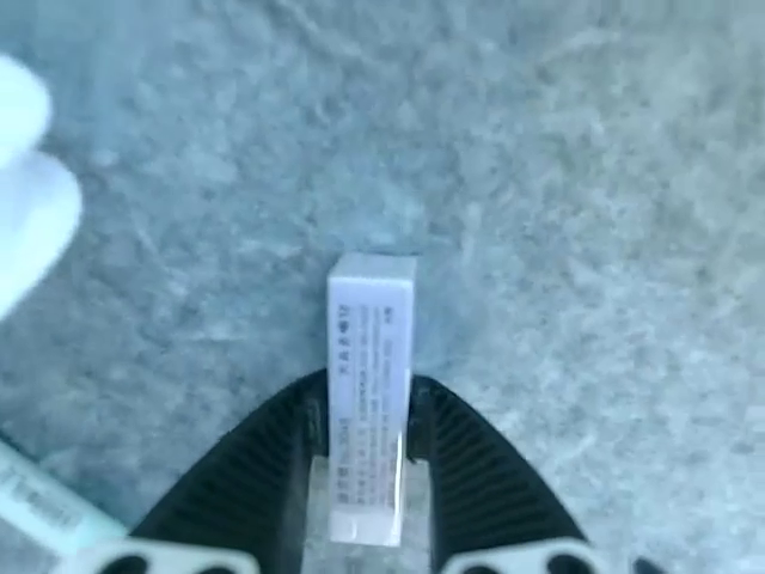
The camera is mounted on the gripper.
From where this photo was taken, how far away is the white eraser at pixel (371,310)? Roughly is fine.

10 cm.

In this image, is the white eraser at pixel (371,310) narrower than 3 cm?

Yes.

